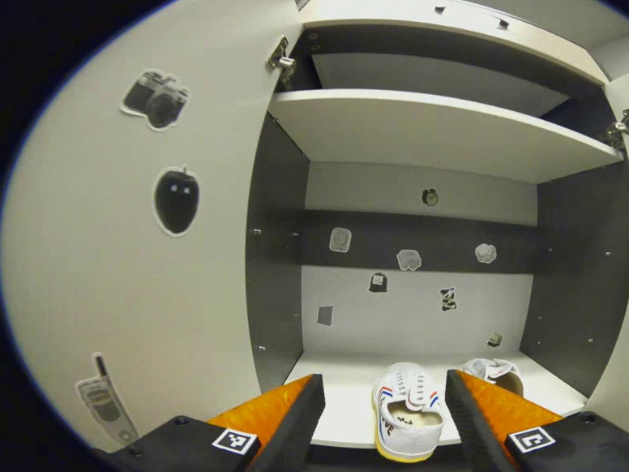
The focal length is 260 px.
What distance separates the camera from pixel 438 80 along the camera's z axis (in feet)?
1.145

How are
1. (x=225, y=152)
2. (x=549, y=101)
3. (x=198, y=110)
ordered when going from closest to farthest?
(x=198, y=110)
(x=225, y=152)
(x=549, y=101)

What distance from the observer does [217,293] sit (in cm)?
17.8

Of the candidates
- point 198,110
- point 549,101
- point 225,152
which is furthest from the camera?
point 549,101

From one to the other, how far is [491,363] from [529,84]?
53.1 cm

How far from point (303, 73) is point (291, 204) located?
0.766 ft

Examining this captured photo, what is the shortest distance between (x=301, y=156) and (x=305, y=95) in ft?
0.614

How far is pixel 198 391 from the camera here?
5.22 inches

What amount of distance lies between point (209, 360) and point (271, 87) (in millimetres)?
272

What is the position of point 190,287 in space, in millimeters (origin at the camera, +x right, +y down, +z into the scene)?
(-80, 33, 148)

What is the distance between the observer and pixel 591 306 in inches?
7.91

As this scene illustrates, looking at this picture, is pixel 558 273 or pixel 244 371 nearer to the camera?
pixel 244 371

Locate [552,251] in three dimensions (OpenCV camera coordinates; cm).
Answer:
(42.7, 2.0, 32.5)

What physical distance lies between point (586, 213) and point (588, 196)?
3.3 cm

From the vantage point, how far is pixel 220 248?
7.23 inches

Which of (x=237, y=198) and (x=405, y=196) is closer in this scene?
(x=237, y=198)

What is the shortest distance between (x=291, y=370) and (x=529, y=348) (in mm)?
486

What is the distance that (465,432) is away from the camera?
0.220 feet

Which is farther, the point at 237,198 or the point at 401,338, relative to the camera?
the point at 401,338

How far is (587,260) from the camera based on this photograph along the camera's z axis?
0.746 ft

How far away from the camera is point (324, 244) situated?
0.478m

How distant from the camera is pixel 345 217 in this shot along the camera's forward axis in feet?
1.531

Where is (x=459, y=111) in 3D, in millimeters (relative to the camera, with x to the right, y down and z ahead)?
(146, -162, 222)
